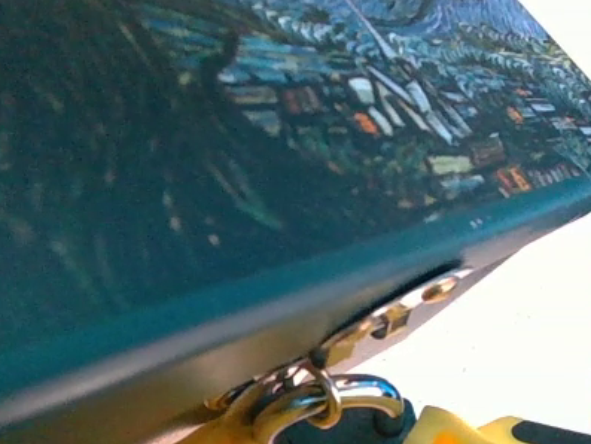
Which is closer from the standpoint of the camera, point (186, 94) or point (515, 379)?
point (186, 94)

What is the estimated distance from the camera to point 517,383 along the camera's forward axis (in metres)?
0.401

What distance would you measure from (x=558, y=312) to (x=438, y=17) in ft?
1.388

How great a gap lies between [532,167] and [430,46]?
24mm

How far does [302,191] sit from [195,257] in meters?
0.015

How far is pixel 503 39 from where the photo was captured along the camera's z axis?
104 millimetres

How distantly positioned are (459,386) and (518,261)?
0.349 feet

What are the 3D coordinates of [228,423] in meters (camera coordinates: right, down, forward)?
(-0.009, 0.028, 0.080)

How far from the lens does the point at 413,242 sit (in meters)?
0.063

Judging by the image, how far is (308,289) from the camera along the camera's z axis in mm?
54

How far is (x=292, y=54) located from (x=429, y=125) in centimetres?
2.0

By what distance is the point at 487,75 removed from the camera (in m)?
0.092

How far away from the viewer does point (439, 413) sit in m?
0.084

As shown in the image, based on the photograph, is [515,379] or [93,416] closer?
[93,416]

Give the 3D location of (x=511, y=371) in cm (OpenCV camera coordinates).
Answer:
(15.1, 10.4, 39.4)

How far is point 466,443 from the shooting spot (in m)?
0.075

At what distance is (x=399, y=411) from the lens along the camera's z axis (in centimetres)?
8.5

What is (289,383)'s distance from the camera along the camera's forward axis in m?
0.079

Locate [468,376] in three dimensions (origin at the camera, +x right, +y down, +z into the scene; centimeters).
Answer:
(10.5, 9.4, 34.6)

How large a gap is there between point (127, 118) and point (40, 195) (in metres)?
0.012
